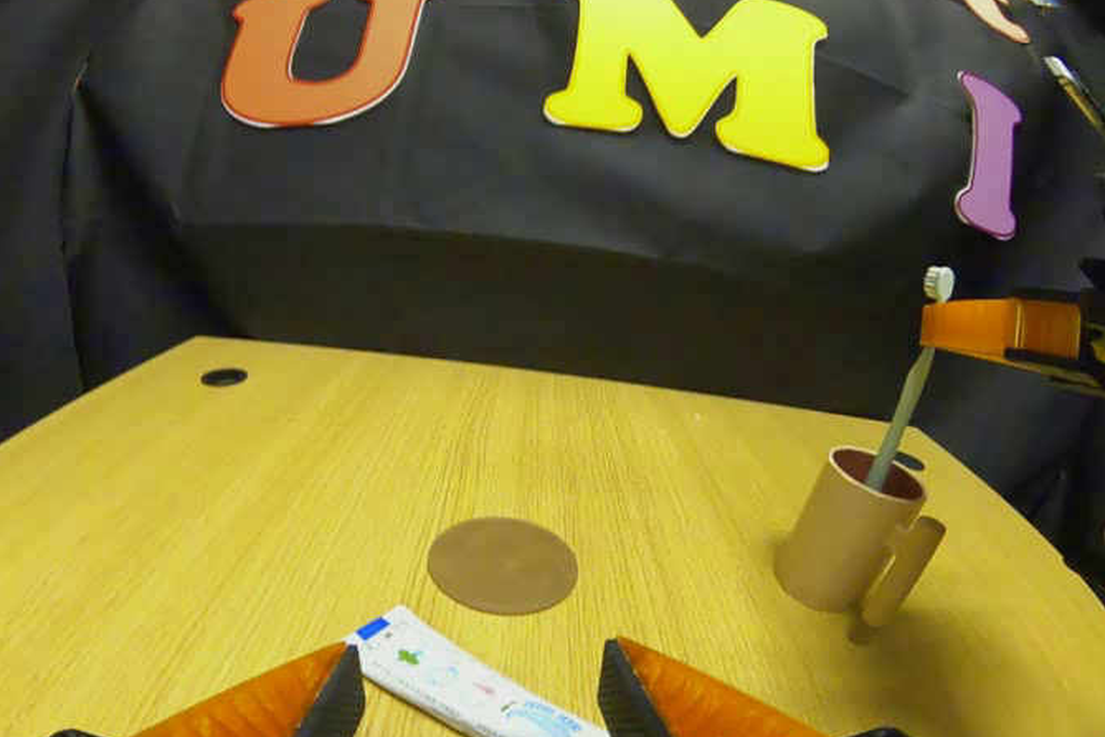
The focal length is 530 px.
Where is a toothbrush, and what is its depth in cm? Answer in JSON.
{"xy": [905, 402], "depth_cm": 23.8}
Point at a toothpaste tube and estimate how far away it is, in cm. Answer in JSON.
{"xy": [488, 699], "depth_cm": 20.9}
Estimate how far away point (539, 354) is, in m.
0.64
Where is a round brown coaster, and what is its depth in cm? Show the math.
Location: (502, 564)
Edge pixels: (426, 566), (577, 566)
Size in the image = 577 − 426 = 151 px
Real size ≈ 9.2 cm
Depth = focal length × real size ÷ size in the image = 530 × 9.2 ÷ 151 = 32.3 cm
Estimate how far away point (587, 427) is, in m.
0.52
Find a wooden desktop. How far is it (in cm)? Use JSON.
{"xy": [104, 574], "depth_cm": 25.2}
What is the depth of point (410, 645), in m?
0.23
